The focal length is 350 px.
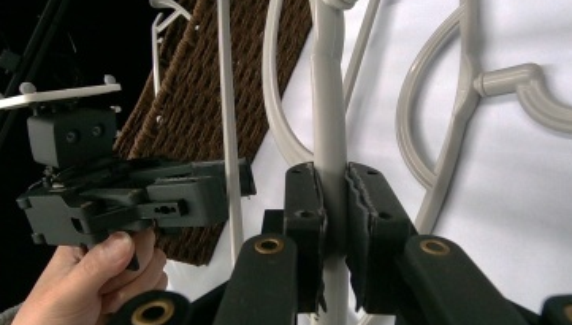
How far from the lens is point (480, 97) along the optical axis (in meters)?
0.188

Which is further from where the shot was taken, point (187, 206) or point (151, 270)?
point (151, 270)

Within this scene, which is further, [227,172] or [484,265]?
[227,172]

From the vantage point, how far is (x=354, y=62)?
0.944 feet

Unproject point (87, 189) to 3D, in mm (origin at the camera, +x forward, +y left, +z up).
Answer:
(214, 121, -17)

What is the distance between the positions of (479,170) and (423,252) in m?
0.132

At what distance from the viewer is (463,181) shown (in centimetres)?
18.0

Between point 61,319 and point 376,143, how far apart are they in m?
0.236

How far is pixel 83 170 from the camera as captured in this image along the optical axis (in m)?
0.236

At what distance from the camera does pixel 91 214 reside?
189 millimetres

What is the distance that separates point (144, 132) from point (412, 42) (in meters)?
0.255

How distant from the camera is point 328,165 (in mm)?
93

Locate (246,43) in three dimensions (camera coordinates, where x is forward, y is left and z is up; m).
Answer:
(0.371, 0.042, 0.127)

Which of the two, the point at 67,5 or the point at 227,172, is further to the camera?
the point at 67,5

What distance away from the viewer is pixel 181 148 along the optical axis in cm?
36.3

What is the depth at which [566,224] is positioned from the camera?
0.136 meters

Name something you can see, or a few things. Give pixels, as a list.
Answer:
- pale hanger (328, 156)

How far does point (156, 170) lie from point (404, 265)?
0.678ft
